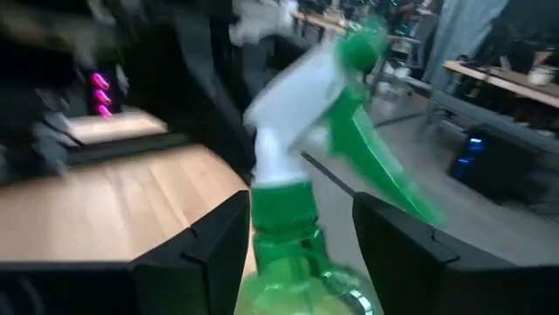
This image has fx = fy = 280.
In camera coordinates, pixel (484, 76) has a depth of 2.4 m.
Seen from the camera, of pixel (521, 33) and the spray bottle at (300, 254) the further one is pixel (521, 33).
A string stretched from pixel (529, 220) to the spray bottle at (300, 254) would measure 2.9 m.
